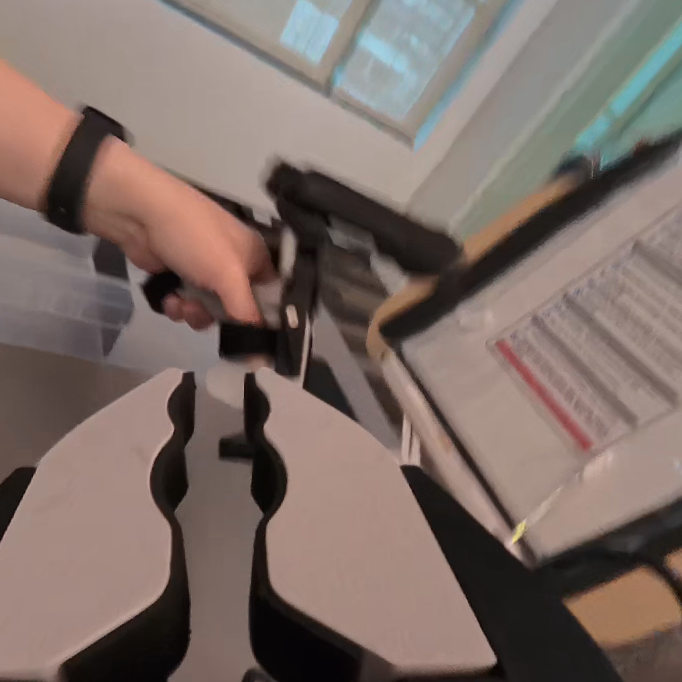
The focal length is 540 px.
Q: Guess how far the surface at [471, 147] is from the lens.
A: 3579 millimetres
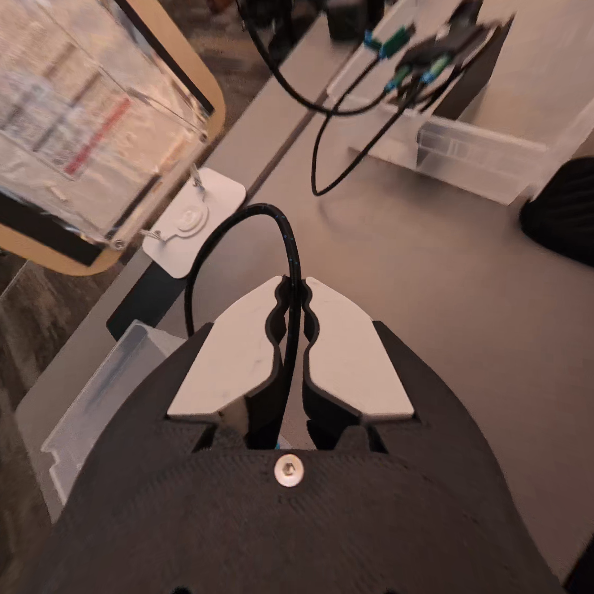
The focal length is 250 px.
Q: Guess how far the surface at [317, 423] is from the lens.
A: 75 millimetres
